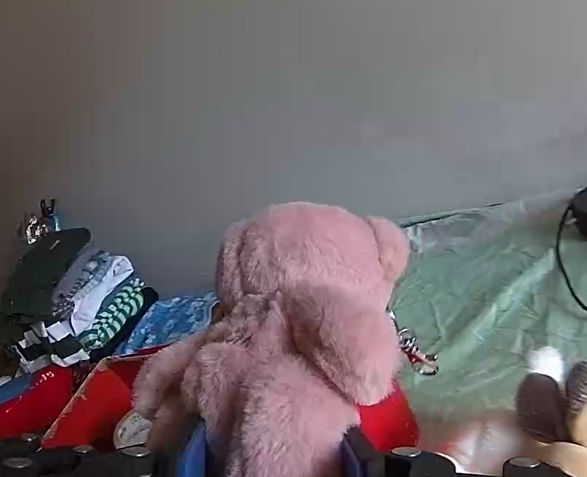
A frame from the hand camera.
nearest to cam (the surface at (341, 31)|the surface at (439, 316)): The surface at (439, 316).
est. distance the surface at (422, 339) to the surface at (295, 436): 17 in.
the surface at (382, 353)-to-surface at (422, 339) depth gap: 16 in.
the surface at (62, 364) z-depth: 34 in.
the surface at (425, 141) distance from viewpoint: 26 in.
